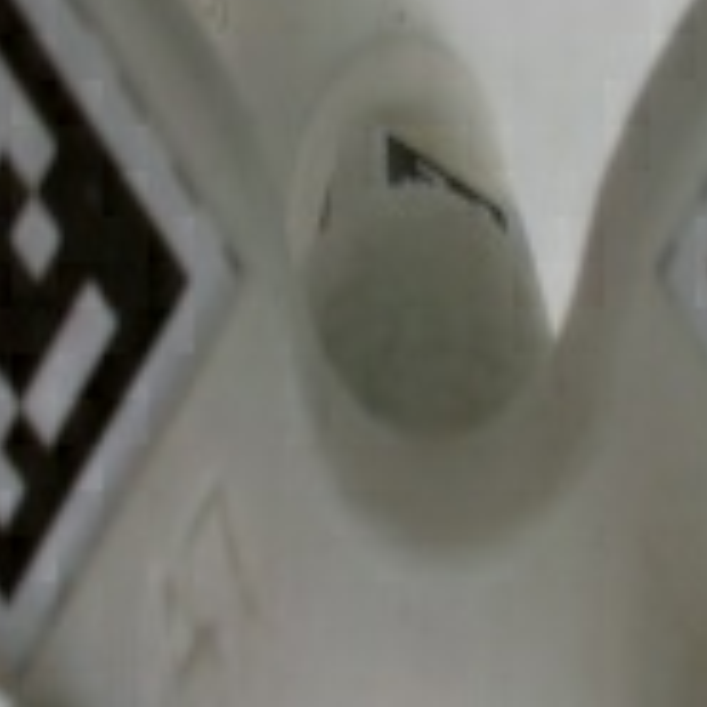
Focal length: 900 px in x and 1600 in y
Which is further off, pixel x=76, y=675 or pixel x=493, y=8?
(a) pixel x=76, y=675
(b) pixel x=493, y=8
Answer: b
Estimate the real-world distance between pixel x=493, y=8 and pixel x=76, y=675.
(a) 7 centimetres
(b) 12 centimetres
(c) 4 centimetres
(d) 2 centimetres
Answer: b
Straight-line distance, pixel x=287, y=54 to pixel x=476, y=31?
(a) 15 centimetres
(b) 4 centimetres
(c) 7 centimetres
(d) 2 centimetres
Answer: b
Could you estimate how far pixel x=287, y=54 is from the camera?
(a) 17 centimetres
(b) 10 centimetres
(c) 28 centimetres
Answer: a
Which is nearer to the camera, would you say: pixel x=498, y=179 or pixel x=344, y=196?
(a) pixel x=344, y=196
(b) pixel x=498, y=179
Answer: a
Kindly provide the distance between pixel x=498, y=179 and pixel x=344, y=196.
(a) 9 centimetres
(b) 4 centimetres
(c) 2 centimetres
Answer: b
